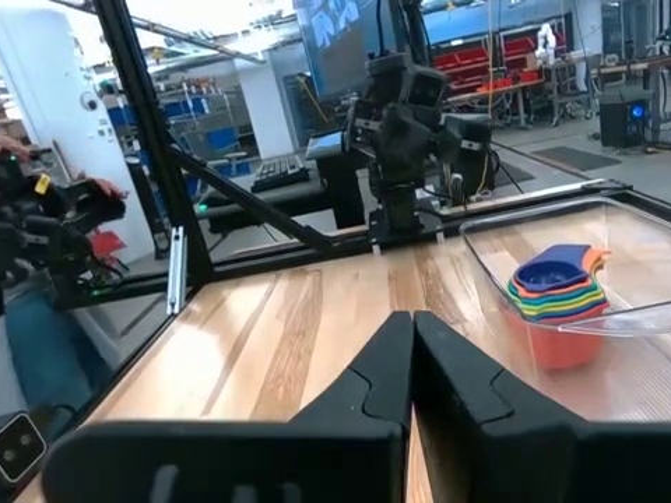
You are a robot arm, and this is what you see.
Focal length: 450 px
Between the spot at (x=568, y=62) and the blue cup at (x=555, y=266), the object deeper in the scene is the spot at (x=568, y=62).
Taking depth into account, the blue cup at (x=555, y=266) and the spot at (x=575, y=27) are 4.86 m apart.
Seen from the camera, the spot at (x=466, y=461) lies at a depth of 0.06 m.
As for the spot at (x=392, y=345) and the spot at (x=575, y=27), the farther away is the spot at (x=575, y=27).
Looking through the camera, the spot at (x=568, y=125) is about 4.43 m away.
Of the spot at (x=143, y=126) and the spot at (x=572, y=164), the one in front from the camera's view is the spot at (x=143, y=126).
